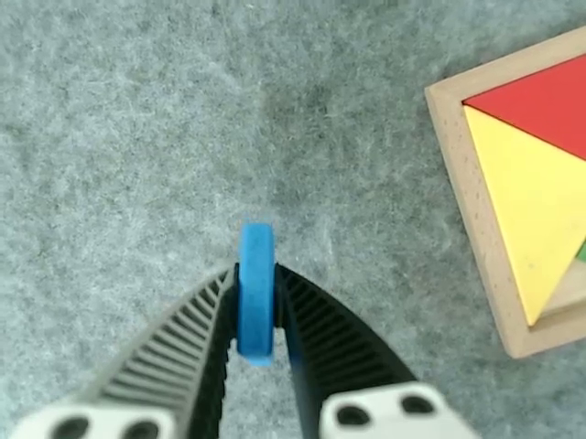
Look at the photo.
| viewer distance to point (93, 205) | 16.2 cm |
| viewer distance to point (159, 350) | 9.2 cm |
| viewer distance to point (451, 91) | 15.1 cm |
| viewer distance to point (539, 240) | 15.8 cm |
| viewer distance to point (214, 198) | 16.1 cm |
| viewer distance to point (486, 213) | 15.6 cm |
